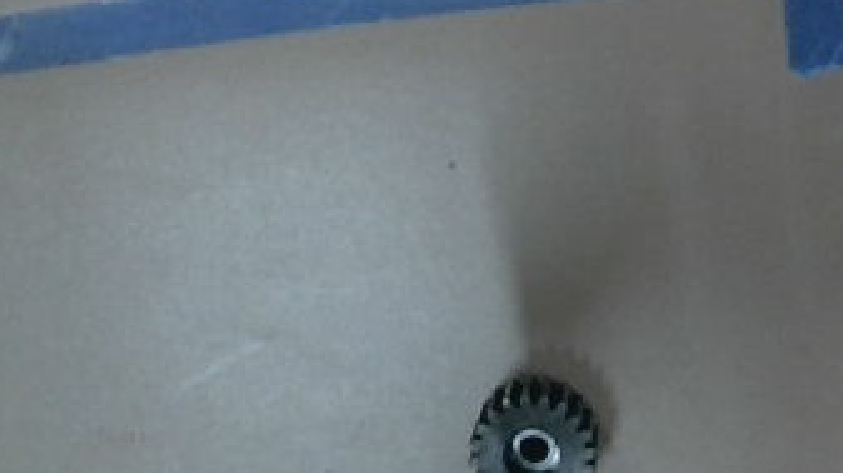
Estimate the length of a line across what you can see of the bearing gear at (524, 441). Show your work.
Actual span ~ 2.1 cm
Endpoints: (476, 428), (597, 462)
Span in pixels = sqrt((597 - 476)**2 + (462 - 428)**2) = 126 px
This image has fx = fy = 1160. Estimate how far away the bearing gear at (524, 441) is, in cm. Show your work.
Depth = focal length * actual span / span in pixels = 1160 * 2.1 / 126 = 19.3 cm
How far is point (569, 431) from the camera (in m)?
0.196
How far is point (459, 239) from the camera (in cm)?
20.2
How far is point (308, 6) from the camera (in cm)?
19.9
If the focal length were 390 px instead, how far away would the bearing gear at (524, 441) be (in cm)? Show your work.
Depth = focal length * actual span / span in pixels = 390 * 2.1 / 126 = 6.5 cm
